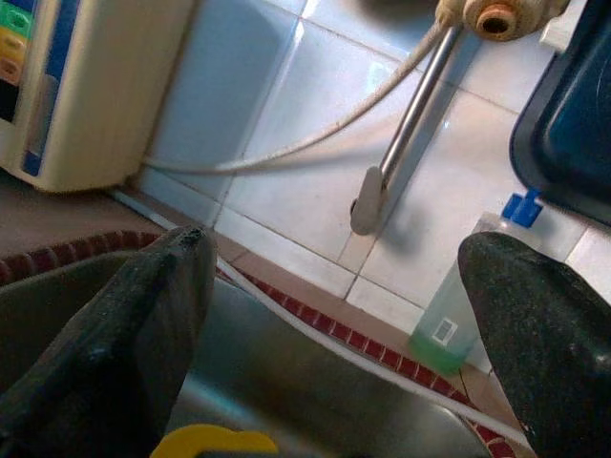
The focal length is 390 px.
Compare the depth of point <286, 249> and point <313, 406>; which is closer to the camera? Answer: point <313, 406>
What distance is point <284, 156> from the camera at? Answer: approx. 45.4 cm
In this image, is point <329, 51> over 23 cm away from the camera? Answer: yes
